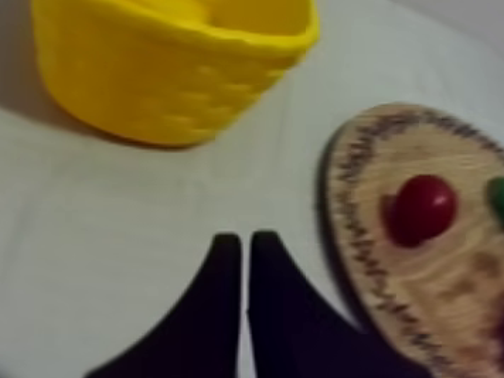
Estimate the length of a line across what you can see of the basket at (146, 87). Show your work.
Real size: about 18.4 cm
Opposite edges: (31, 14), (316, 14)
Size in pixels = 316 - 31 = 285 px
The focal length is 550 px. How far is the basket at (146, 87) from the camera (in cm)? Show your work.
Distance from the camera = focal length * real size / size in pixels = 550 * 18.4 / 285 = 35.5 cm
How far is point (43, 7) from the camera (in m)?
0.308
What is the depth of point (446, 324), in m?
0.370
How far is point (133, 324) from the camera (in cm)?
28.7
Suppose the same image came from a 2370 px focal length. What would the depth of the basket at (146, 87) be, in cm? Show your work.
Distance from the camera = focal length * real size / size in pixels = 2370 * 18.4 / 285 = 153.0 cm
